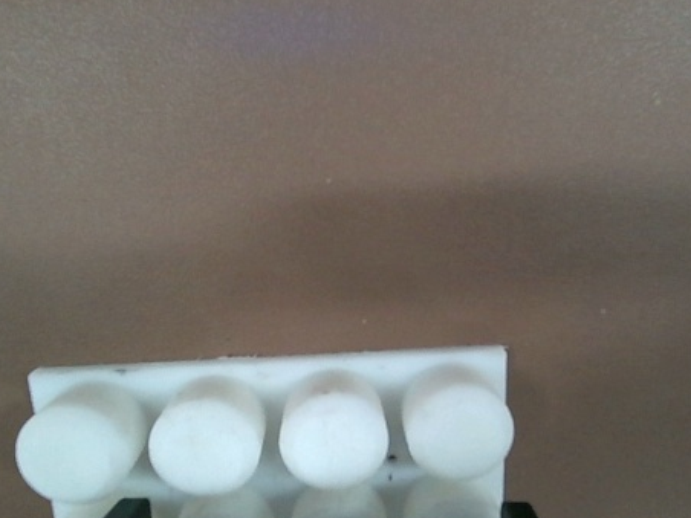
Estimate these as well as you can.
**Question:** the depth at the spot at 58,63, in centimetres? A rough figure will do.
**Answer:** 15 centimetres.

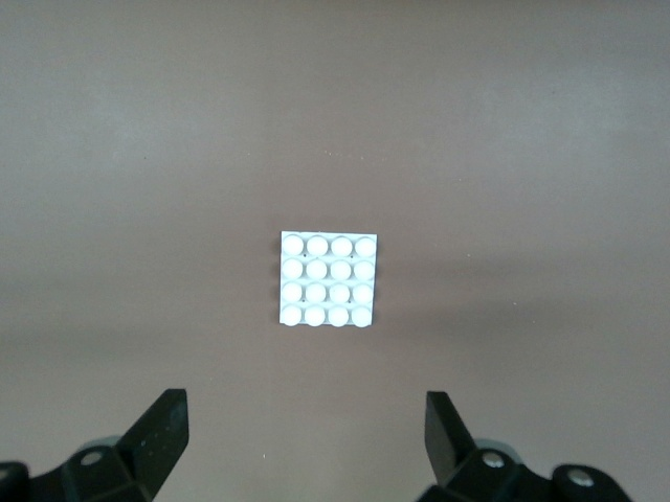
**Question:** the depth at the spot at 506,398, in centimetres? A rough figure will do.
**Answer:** 60 centimetres.

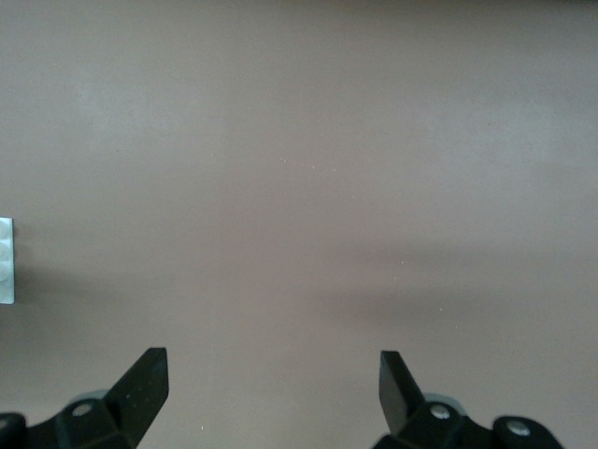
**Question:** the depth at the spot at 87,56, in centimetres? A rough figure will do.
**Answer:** 48 centimetres.

